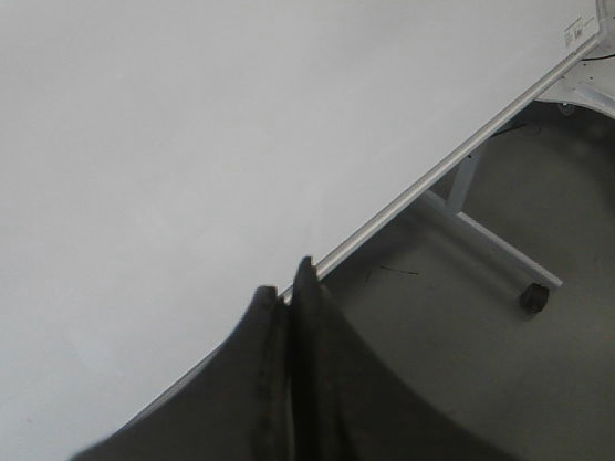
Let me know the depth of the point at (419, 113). About 0.571 m.
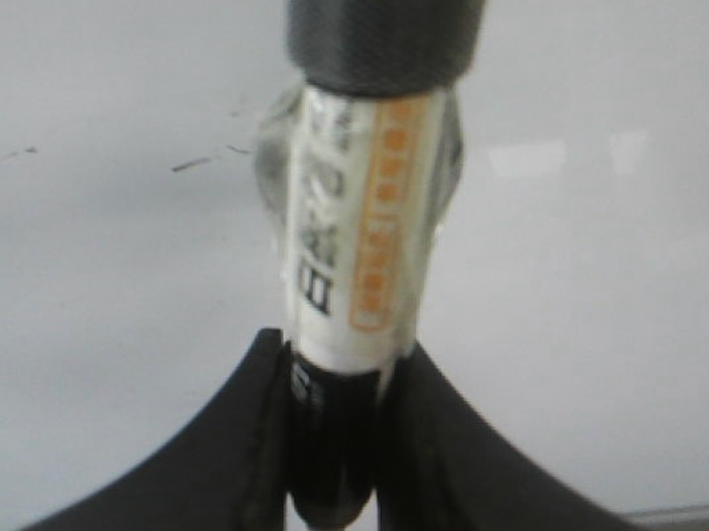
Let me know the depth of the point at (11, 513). About 0.316 m.
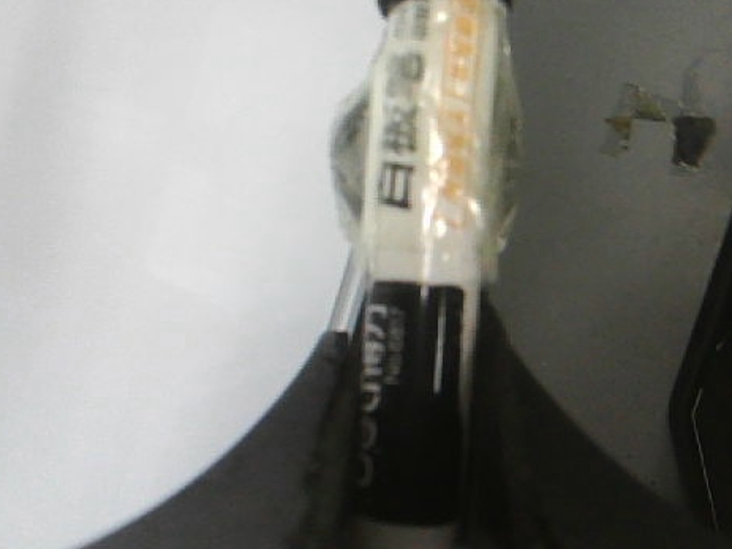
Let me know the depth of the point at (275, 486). About 0.077 m.
